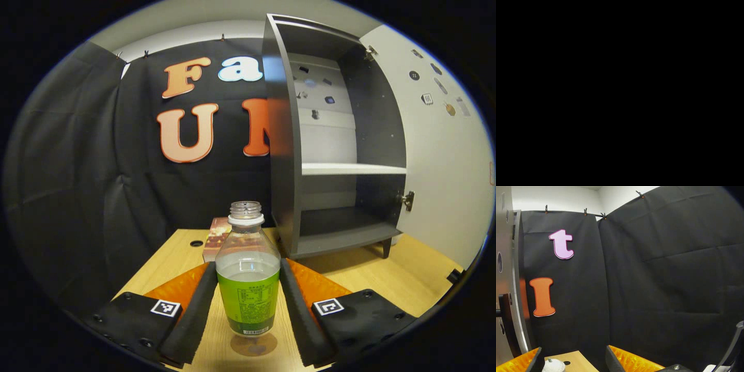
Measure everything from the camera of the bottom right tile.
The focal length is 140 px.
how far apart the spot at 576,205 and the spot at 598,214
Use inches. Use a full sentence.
A string stretched from the spot at 576,205 to the spot at 598,214 would measure 26.4 in.
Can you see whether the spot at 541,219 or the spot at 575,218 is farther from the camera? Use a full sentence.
Between the spot at 541,219 and the spot at 575,218, the more distant from the lens is the spot at 575,218.
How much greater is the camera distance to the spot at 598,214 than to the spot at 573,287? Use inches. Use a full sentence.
With the spot at 573,287 set to zero depth, the spot at 598,214 sits at 11.1 in.
